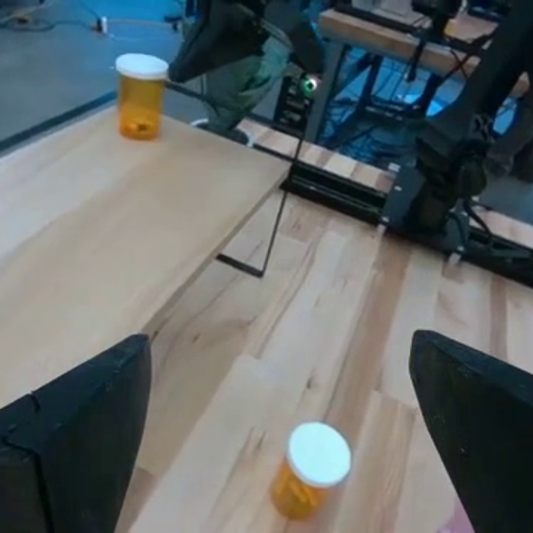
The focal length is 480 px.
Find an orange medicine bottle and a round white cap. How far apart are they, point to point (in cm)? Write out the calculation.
Orange medicine bottle: pixel (316, 465), depth ≈ 32.1 cm
Round white cap: pixel (138, 65), depth ≈ 41.9 cm
Difference in the image plane ≈ 34.1 cm
Depth difference = 41.9 − 32.1 = 9.8 cm
Straight-line distance = √(difference in the image plane² + depth difference²) = √(34.1² + 9.8²) = 35.5 cm
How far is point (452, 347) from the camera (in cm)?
9.4
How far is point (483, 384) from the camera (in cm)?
8.0
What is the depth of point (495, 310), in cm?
60.0
